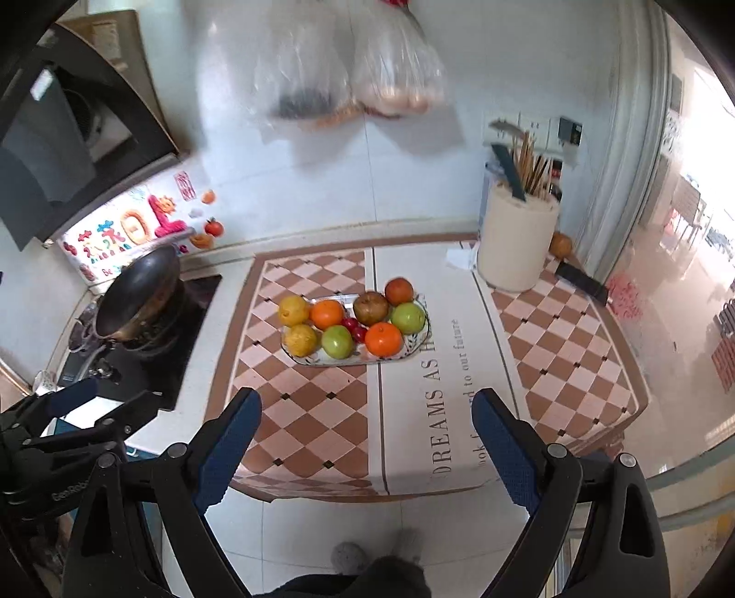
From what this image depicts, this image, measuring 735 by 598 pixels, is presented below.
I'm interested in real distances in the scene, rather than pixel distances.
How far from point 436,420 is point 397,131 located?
0.56 metres

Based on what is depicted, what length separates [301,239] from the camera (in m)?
0.72

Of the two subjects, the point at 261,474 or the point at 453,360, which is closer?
the point at 261,474

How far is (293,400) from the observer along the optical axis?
0.46 metres

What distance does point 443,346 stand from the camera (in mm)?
499

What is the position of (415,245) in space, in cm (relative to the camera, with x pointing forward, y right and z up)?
(69.1, 12.7, 16.7)

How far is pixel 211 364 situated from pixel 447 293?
1.706ft

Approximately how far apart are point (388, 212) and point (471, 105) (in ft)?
1.11

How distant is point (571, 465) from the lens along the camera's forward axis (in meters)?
0.06

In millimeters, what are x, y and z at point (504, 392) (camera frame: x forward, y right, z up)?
(424, 234, -133)

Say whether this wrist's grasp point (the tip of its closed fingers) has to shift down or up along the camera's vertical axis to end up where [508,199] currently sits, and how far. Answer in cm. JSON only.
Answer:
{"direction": "up", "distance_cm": 24.4}

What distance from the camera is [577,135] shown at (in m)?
0.41

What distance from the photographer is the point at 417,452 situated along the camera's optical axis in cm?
38.3

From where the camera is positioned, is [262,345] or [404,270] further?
[404,270]

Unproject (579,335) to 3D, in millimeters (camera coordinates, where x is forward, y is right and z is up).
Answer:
(465, 445, -46)

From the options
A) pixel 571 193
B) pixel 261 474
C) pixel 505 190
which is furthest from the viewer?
pixel 571 193

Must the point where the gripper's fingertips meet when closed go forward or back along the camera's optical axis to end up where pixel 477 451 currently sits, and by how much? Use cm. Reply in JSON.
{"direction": "forward", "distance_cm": 24.0}

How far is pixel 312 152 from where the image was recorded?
0.55 metres

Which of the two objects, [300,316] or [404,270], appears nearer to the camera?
[300,316]

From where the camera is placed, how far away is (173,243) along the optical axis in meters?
0.70

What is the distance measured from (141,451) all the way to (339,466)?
0.45 metres

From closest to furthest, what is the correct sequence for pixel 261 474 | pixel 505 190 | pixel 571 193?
pixel 261 474, pixel 505 190, pixel 571 193

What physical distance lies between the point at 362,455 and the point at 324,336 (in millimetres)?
206

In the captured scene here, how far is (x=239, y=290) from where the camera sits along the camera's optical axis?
26.20 inches

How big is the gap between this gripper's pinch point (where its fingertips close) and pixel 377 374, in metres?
0.36

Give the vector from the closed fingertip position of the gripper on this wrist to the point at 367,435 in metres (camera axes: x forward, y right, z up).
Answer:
(0.282, 0.002, -0.153)

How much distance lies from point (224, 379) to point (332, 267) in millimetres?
358
